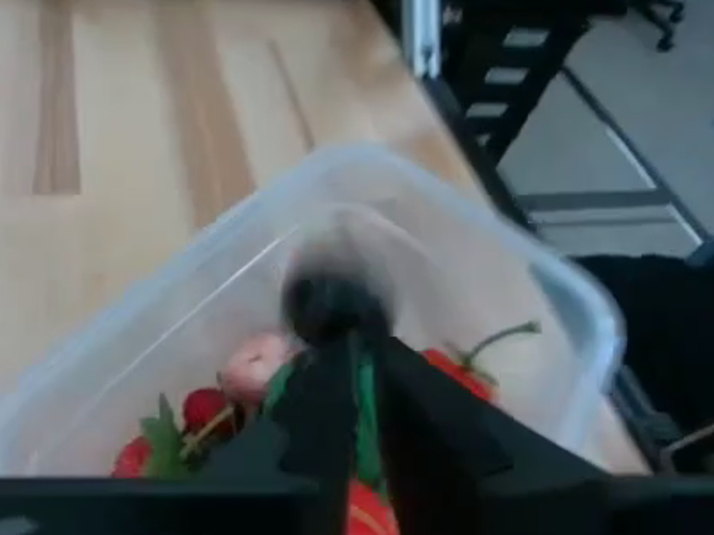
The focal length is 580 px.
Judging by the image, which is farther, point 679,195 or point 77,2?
point 679,195

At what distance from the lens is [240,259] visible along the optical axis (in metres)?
0.184

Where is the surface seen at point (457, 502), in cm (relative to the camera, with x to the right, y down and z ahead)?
(1.1, 2.5, 6.3)

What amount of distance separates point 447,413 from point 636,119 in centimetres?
267.1

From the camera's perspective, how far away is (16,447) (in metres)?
0.122

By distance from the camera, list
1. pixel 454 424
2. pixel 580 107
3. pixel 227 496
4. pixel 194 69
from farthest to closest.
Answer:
pixel 580 107 → pixel 194 69 → pixel 454 424 → pixel 227 496

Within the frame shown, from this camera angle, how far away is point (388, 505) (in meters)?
0.142

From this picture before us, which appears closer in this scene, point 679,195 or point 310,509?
point 310,509

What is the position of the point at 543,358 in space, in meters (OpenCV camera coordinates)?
(0.067, 0.033, 0.214)

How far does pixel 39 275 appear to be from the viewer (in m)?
0.242

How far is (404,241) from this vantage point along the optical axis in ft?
0.763

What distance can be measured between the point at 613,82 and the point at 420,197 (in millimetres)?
2737

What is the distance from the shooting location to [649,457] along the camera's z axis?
27.0 cm

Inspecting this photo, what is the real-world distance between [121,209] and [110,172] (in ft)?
0.092

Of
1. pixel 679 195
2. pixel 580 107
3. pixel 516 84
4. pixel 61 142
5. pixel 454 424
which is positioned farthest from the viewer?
pixel 580 107

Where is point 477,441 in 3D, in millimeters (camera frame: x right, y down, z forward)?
(14, 20, 67)

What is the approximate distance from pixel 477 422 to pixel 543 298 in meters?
0.151

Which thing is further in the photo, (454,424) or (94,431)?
(94,431)

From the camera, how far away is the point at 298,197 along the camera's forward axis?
198 mm

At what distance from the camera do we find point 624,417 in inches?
11.06

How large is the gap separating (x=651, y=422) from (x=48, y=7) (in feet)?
1.422

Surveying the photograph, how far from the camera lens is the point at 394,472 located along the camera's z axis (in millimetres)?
89

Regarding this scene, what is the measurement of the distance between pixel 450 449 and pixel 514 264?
6.24 inches
